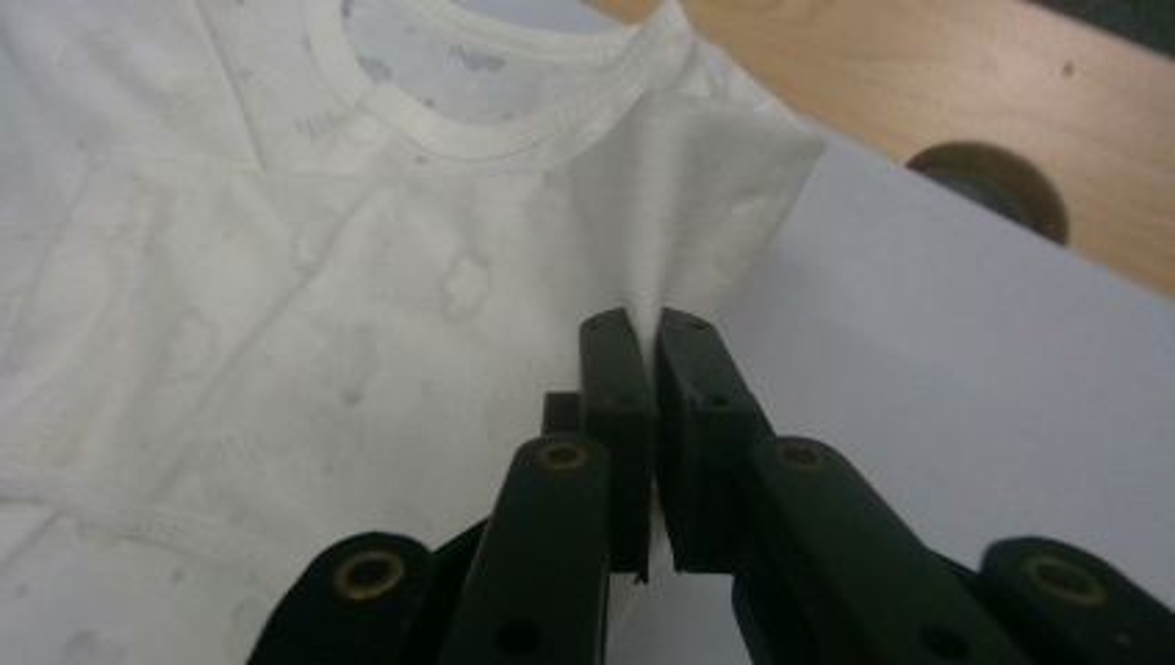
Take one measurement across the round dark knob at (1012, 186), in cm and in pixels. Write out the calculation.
Physical span ≈ 4.1 cm
Endpoints: (933, 147), (1067, 214)
Apparent span = √((1067 − 933)² + (214 − 147)²) = 150 px
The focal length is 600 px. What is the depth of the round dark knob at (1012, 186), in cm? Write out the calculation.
Distance = focal length × physical span / apparent span = 600 × 4.1 / 150 = 16.4 cm
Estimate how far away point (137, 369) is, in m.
0.140
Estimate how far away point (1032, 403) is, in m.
0.136
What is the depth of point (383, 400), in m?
0.140
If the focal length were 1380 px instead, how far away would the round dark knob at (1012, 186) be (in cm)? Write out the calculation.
Distance = focal length × physical span / apparent span = 1380 × 4.1 / 150 = 37.7 cm
